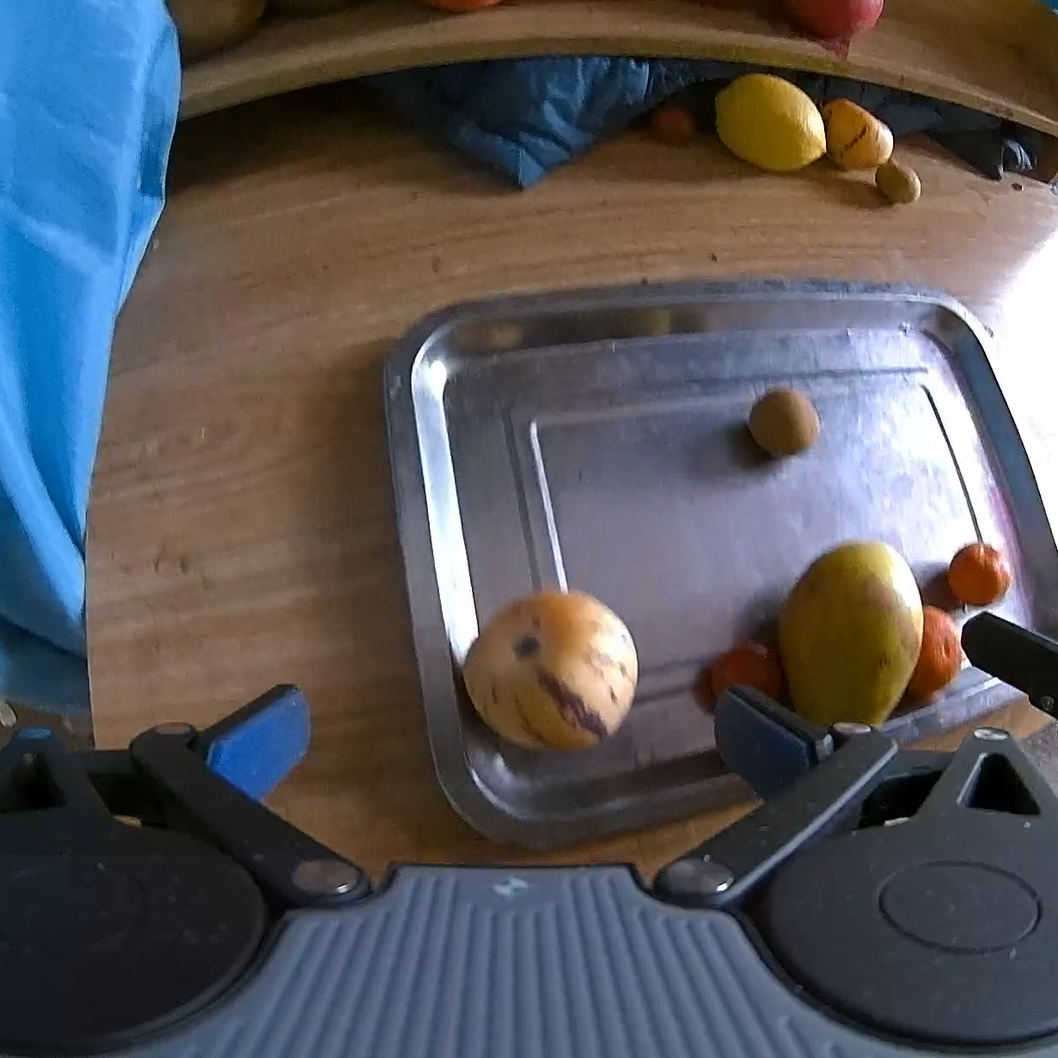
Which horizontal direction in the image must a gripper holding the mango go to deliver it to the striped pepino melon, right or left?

Left

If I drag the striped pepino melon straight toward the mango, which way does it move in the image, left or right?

Right

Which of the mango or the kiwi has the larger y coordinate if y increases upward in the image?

The kiwi

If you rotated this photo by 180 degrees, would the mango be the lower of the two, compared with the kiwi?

No

